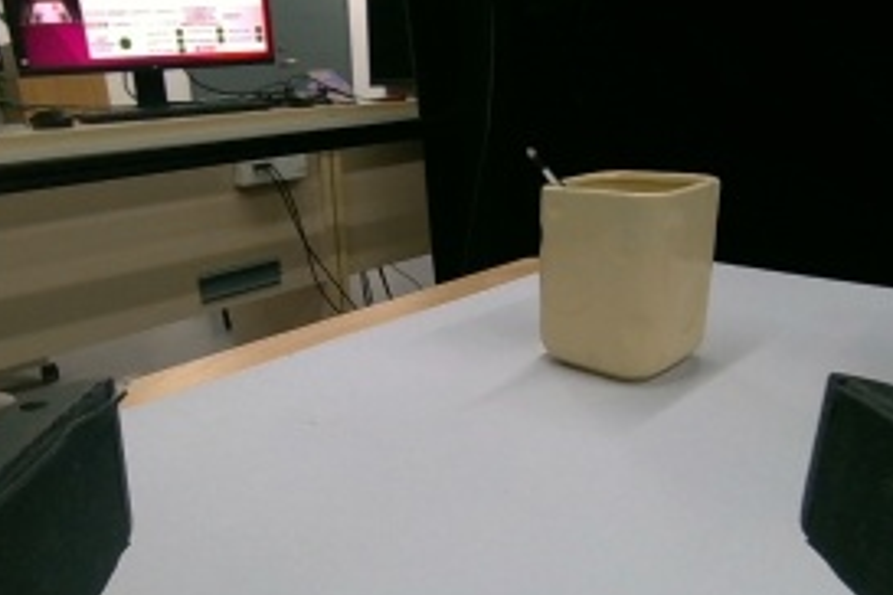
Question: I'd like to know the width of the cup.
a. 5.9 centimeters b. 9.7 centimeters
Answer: b

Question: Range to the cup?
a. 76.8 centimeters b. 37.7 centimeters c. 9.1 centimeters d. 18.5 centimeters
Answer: b

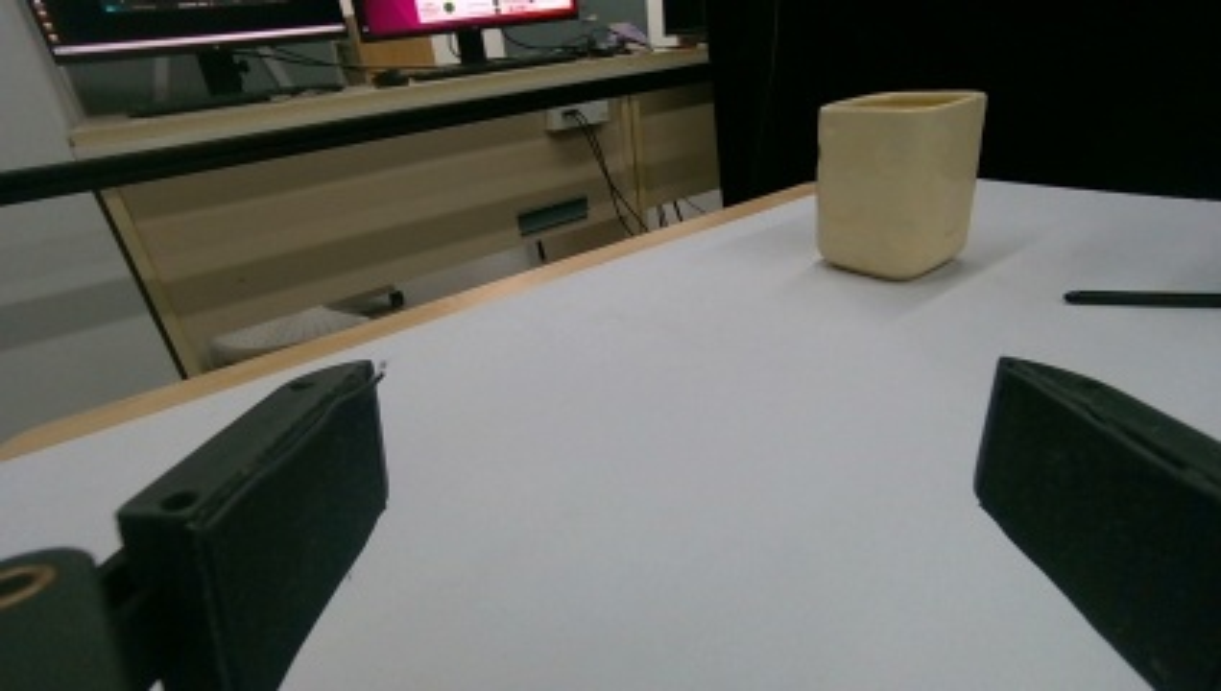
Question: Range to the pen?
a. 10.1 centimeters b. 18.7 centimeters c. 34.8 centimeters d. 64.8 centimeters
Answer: c

